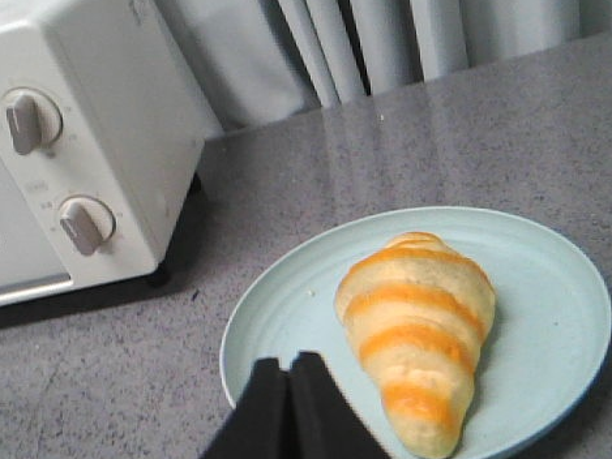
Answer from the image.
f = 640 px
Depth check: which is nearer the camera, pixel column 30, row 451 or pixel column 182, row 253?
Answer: Pixel column 30, row 451
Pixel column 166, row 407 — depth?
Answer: 36.5 cm
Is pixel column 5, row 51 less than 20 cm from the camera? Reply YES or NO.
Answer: NO
